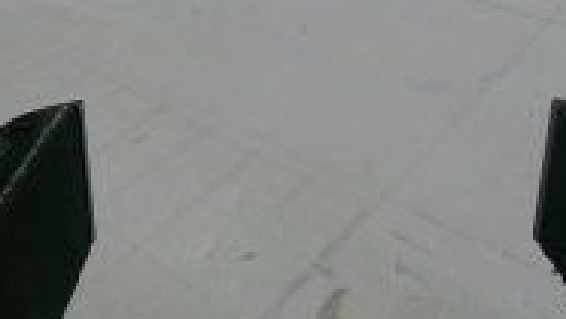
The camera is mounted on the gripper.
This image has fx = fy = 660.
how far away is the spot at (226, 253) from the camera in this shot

17.0 cm.

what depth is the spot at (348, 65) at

23.8 cm.

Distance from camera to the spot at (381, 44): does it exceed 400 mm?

No.

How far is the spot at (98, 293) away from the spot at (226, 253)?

3.3 cm.

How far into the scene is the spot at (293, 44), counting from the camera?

25.0 cm.

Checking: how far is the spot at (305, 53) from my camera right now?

24.4 cm.

